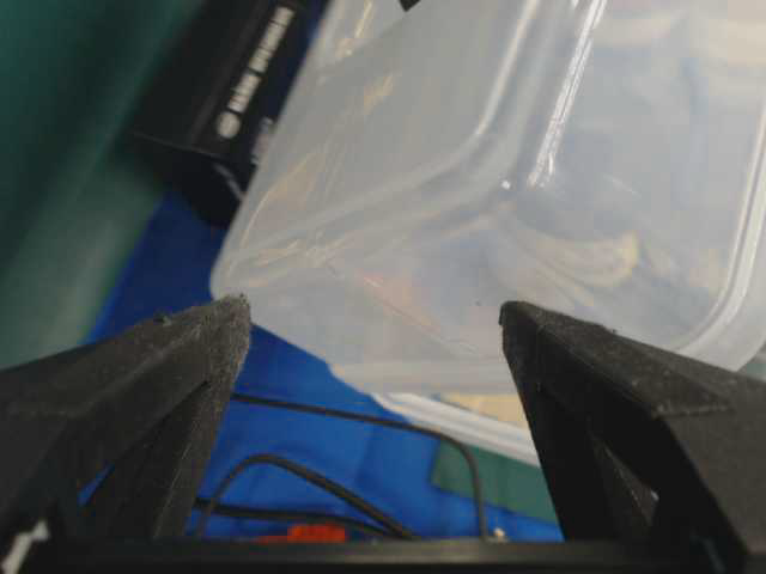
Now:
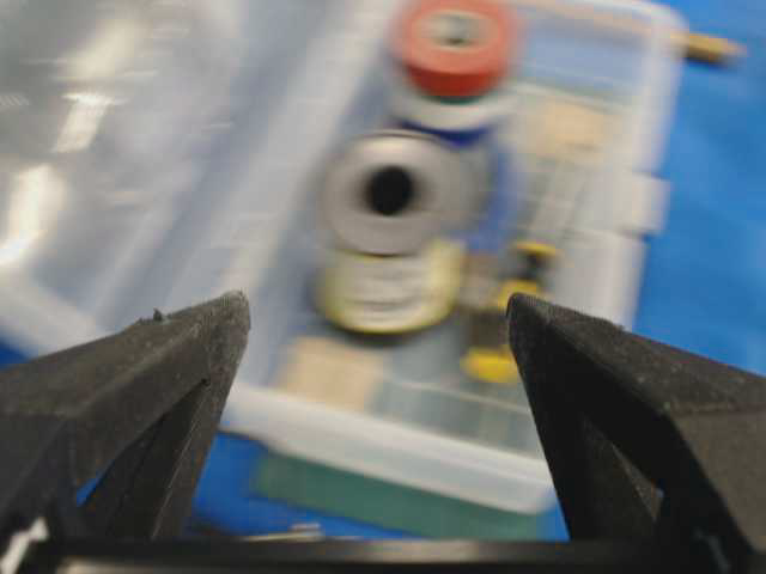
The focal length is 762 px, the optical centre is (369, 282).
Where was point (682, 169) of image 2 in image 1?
out of view
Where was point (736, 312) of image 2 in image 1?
out of view
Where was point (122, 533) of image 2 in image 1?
on the gripper
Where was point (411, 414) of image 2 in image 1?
hidden
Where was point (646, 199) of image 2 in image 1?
out of view
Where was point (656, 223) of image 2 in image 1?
out of view
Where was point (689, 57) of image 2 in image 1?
out of view
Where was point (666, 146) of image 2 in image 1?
out of view
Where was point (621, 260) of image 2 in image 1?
out of view
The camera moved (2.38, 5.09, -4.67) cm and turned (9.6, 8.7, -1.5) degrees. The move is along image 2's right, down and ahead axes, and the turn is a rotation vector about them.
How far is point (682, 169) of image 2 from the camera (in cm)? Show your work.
Match in image 1: out of view, so can't triangulate
Depth by eye ≈ 49.9 cm
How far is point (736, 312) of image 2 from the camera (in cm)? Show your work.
Match in image 1: out of view, so can't triangulate
Depth by eye ≈ 44.0 cm
